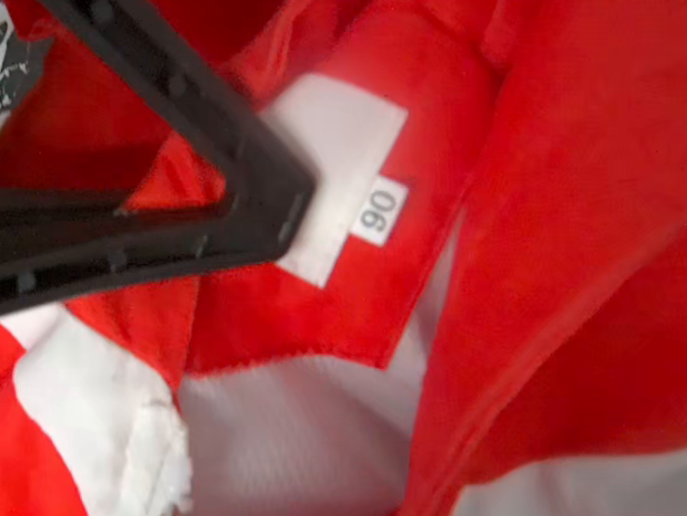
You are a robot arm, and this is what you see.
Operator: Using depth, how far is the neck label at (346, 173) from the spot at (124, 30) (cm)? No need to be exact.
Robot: Roughly 4 centimetres in a straight line.
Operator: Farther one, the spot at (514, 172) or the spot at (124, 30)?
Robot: The more distant is the spot at (514, 172).
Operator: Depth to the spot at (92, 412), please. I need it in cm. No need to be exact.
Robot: That's 9 centimetres.
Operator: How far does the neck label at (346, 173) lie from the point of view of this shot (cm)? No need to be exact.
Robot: Around 11 centimetres.
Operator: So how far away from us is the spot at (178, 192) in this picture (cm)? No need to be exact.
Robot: Maybe 10 centimetres.
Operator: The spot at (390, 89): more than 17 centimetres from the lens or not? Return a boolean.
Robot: False
